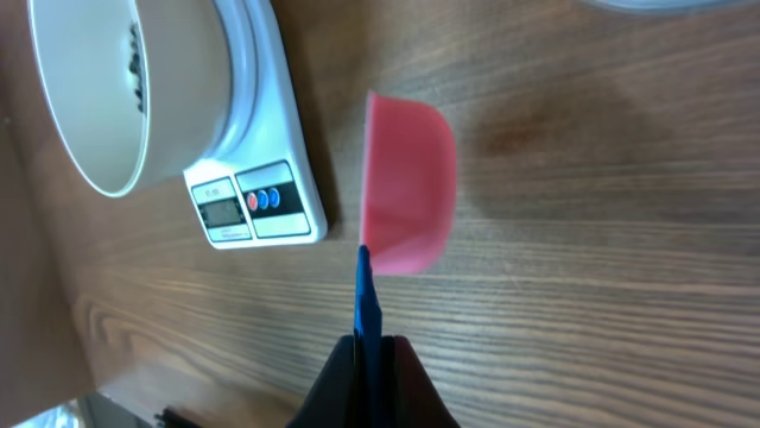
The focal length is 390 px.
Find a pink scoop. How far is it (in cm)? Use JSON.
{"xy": [410, 150], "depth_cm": 13.2}
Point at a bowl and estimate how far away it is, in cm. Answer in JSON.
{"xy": [109, 63], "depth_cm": 30.3}
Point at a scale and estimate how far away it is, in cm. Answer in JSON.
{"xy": [252, 188], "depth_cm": 29.6}
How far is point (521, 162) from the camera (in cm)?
19.2
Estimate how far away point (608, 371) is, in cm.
18.9
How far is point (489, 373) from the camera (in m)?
0.231
